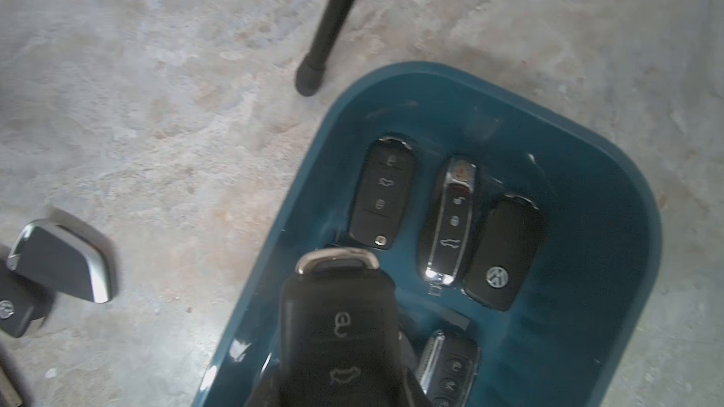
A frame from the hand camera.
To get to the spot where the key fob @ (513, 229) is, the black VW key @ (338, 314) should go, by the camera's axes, 10.9 cm right, 1.5 cm up and 10.1 cm forward.
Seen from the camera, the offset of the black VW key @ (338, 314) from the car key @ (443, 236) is 6.5 cm left, 1.1 cm down and 10.0 cm back.
